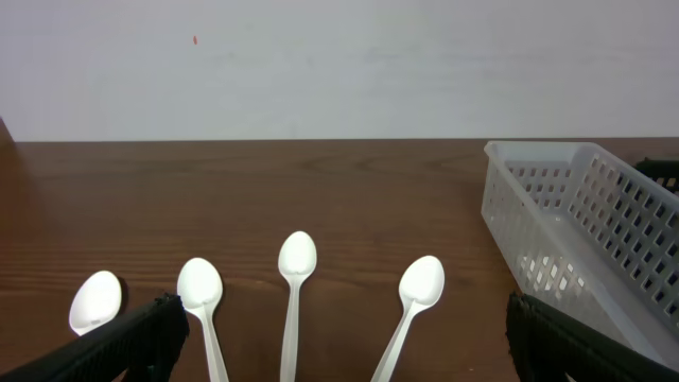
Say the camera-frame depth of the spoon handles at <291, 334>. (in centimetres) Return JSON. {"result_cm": 28}
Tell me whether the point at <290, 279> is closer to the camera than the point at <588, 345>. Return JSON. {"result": false}
